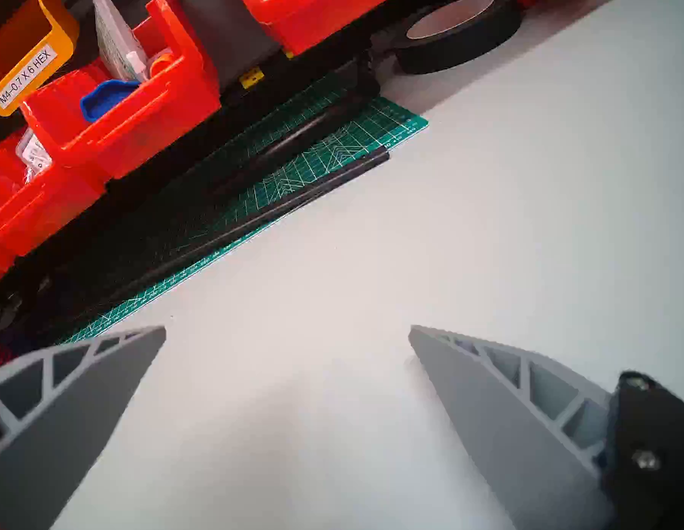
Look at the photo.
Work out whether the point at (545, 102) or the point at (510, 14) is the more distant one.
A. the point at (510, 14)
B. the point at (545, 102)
A. the point at (510, 14)
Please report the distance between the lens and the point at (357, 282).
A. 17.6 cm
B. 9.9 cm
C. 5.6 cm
A. 17.6 cm
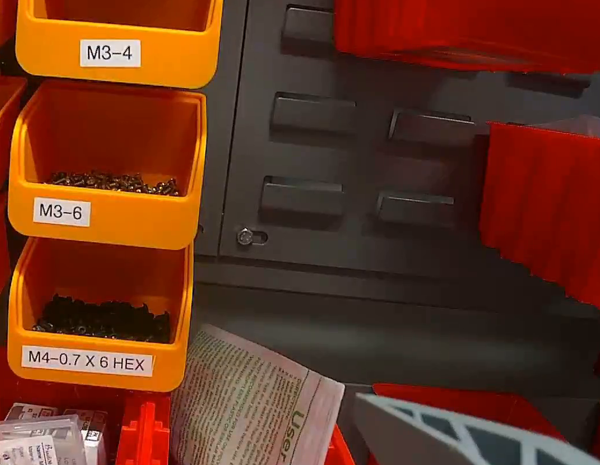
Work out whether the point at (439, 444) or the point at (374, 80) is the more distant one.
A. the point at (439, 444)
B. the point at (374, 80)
B. the point at (374, 80)
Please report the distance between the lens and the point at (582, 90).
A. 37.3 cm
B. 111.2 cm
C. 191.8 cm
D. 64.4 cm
A. 37.3 cm
